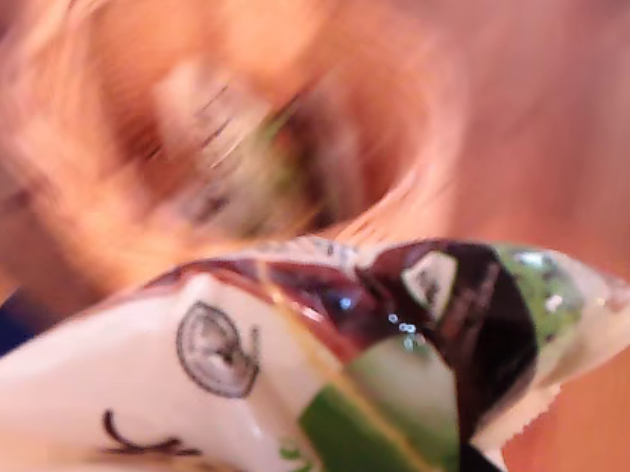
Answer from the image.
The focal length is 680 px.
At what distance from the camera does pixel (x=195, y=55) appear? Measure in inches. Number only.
16

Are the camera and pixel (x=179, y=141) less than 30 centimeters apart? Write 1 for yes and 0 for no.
0

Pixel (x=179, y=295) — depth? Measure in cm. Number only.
8

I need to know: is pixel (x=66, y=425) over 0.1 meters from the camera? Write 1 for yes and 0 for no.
0

